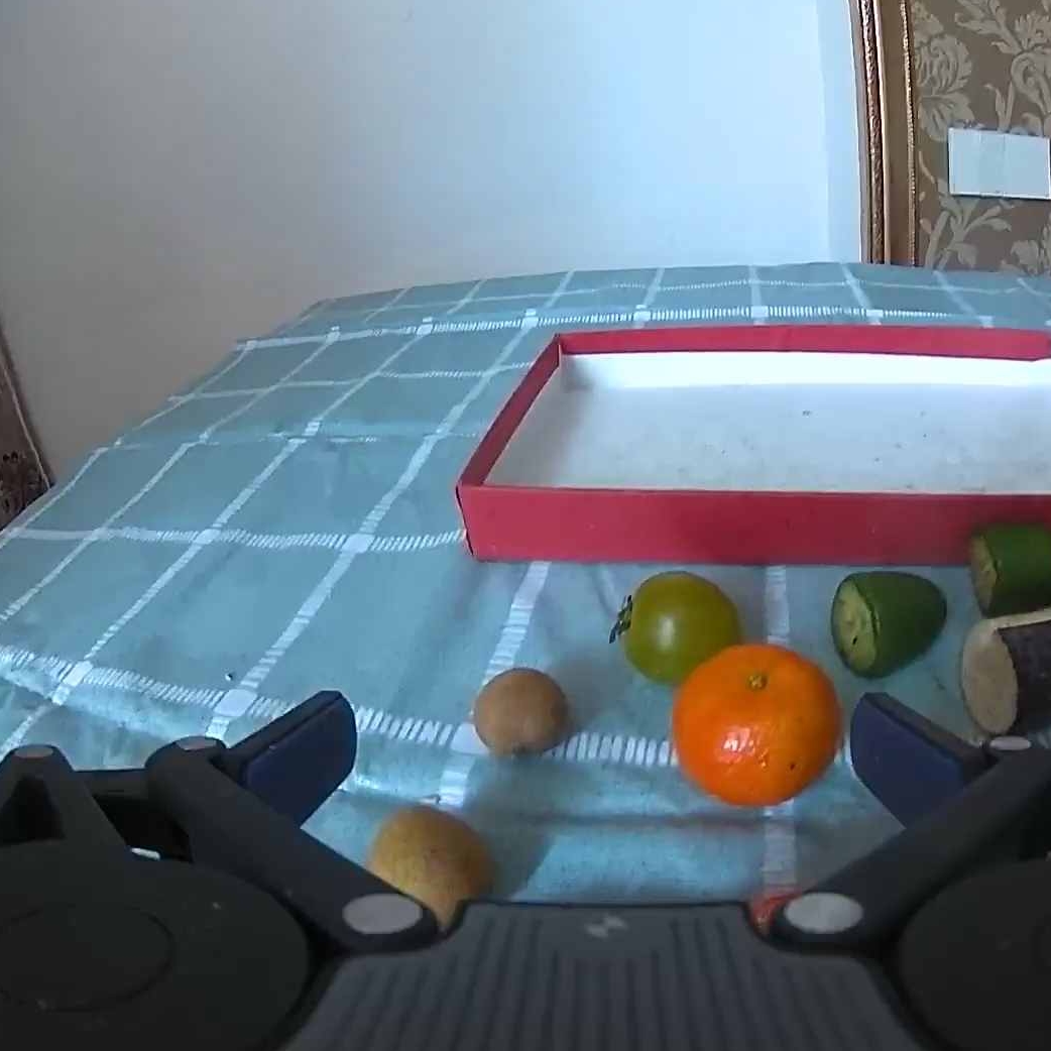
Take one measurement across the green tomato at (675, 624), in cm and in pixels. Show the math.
Actual size ≈ 3.5 cm
Edge pixels: (631, 663), (718, 587)
Size in the image = sqrt((718 - 631)^2 + (663 - 587)^2) = 116 px
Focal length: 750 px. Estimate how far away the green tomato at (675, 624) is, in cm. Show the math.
Depth = focal length * actual size / size in the image = 750 * 3.5 / 116 = 22.6 cm
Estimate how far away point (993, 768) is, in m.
0.087
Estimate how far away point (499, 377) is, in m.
0.489
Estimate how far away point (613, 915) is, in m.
0.061
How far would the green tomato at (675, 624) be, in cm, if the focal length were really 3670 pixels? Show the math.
Depth = focal length * actual size / size in the image = 3670 * 3.5 / 116 = 110.7 cm
